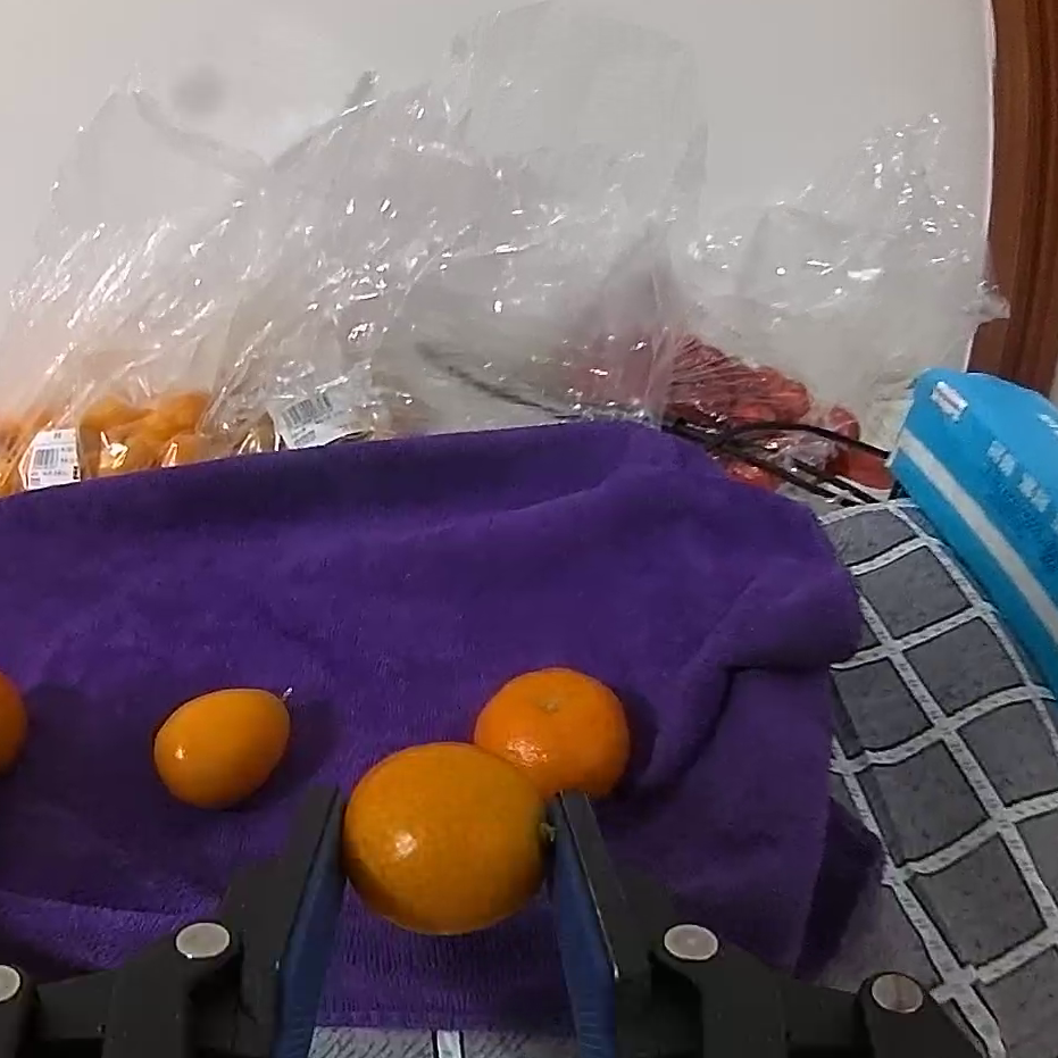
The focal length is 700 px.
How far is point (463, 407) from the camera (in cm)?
30.9
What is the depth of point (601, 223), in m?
0.229
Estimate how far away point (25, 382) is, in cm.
34.4
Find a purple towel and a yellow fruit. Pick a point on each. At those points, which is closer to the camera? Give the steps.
Purple towel: at (385, 584), depth ≈ 25.8 cm
Yellow fruit: at (221, 743), depth ≈ 18.3 cm
Compare the depths: 18.3 < 25.8
Closer: yellow fruit
